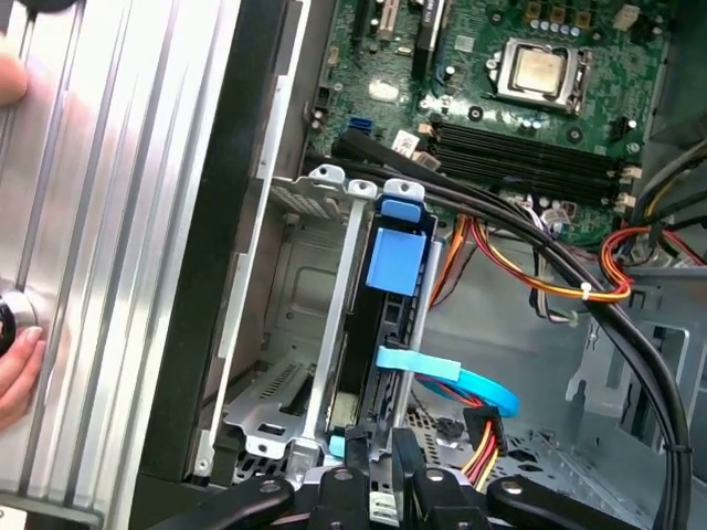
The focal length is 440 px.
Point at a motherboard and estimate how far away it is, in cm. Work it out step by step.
Position in the image: (521, 98)
Edges: (324, 61), (649, 129)
Size in the image = sqrt((649 - 324)^2 + (129 - 61)^2) = 332 px
Actual size: about 24.9 cm
Distance = focal length * actual size / size in the image = 440 * 24.9 / 332 = 33.0 cm
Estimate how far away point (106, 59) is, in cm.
36.1
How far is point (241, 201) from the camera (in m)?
0.18
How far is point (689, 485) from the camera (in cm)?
19.9
